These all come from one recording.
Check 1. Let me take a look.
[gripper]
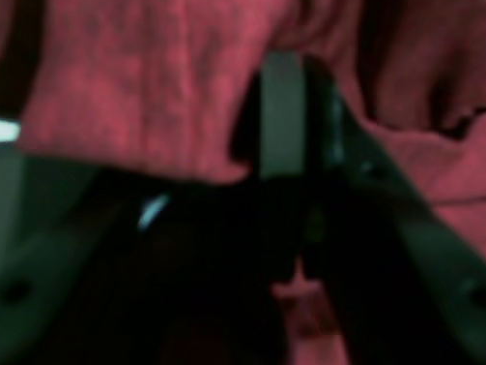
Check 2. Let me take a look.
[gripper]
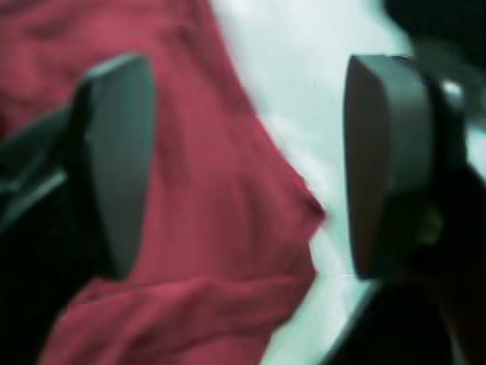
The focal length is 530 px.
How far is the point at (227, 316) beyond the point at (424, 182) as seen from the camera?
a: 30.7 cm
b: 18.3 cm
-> b
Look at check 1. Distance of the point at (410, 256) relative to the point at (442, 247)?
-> 0.5 cm.
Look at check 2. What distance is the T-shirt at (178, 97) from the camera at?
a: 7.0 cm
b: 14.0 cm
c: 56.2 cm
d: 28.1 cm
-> d
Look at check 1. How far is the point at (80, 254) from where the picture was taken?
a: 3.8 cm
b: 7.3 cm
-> b
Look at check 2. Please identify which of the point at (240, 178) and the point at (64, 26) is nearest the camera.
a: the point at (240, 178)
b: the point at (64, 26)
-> b
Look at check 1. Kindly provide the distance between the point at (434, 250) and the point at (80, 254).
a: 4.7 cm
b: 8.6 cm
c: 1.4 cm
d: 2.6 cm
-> a
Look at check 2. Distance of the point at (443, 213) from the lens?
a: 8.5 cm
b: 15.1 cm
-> a
